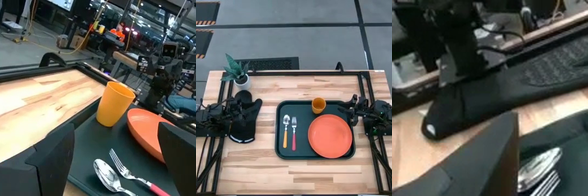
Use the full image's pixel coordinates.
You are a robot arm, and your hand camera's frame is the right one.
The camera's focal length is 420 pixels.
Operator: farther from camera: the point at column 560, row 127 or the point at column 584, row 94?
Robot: That's the point at column 584, row 94.
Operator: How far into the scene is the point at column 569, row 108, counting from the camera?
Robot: 56.1 centimeters from the camera.
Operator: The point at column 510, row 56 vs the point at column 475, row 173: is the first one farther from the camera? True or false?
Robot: True
